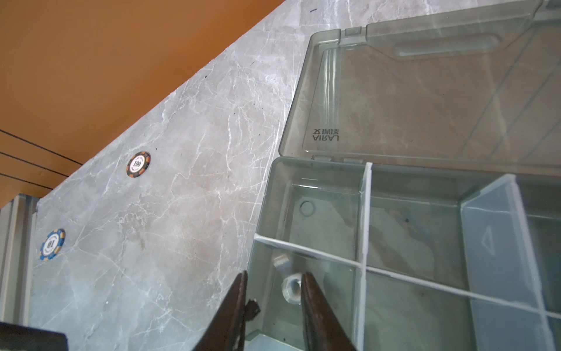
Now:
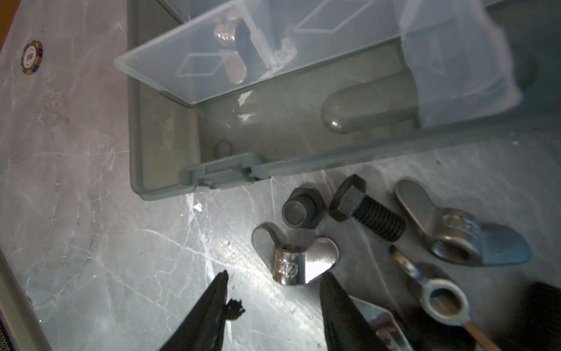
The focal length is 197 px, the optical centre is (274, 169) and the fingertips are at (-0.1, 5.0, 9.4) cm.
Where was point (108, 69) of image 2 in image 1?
[195, 225]
